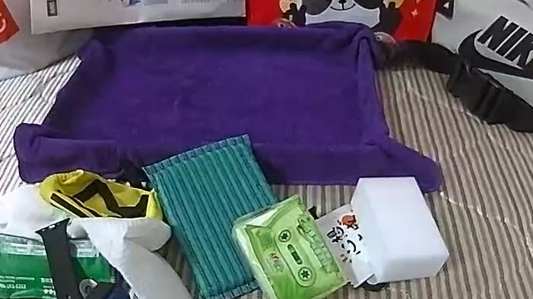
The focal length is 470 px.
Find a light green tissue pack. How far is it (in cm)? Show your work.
Position in the image: (296, 252)
Opposite edges: (252, 274), (322, 235)
Apparent size = √((322 - 252)² + (274 - 235)²) = 80 px
Physical size ≈ 5.6 cm
Distance from the camera = focal length · physical size / apparent size = 470 · 5.6 / 80 = 32.9 cm
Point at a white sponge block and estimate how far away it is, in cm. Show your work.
Position in the image: (399, 225)
Opposite edges: (362, 236), (432, 218)
Apparent size = √((432 - 362)² + (236 - 218)²) = 72 px
Physical size ≈ 5.5 cm
Distance from the camera = focal length · physical size / apparent size = 470 · 5.5 / 72 = 35.9 cm
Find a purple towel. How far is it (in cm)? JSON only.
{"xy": [224, 92], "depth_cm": 49.2}
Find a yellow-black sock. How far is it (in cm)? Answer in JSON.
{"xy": [99, 203], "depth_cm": 33.7}
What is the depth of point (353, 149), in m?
0.396
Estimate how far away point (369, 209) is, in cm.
35.8
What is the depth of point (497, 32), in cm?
47.6
